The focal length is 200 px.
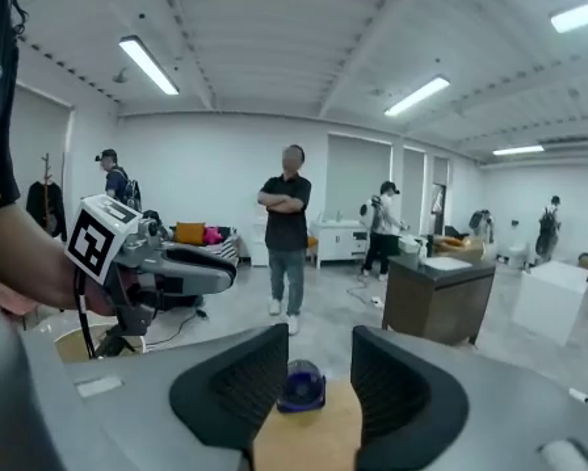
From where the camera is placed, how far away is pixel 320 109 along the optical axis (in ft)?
9.86

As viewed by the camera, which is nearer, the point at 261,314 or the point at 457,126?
the point at 261,314

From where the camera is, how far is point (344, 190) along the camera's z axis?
3.80 m

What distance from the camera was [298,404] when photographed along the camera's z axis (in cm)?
54.4

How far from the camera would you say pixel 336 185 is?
3751 millimetres

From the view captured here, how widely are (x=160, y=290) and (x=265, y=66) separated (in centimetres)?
293.5

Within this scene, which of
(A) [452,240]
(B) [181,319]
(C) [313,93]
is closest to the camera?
(B) [181,319]

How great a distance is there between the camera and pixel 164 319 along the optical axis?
1772 millimetres

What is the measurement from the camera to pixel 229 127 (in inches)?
127.02

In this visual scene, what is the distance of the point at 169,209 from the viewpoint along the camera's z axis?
10.967 feet

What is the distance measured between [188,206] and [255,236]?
1.33 m

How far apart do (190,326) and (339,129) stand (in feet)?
12.80

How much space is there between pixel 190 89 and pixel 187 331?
3.36 meters

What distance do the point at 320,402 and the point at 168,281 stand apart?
68.2 cm

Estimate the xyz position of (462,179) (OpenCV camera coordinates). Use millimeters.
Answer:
(4329, -1477, 3940)

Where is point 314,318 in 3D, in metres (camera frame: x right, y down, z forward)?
(0.192, 0.845, 1.939)

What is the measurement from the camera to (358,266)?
3.50 m

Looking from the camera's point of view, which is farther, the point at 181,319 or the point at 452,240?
the point at 452,240

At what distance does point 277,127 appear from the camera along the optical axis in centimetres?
335.0

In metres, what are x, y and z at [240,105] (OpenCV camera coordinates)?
(-0.959, -2.187, 3.019)

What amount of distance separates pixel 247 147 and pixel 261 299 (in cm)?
255.4

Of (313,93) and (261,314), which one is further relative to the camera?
(313,93)

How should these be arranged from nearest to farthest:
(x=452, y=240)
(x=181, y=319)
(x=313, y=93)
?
(x=181, y=319) → (x=313, y=93) → (x=452, y=240)
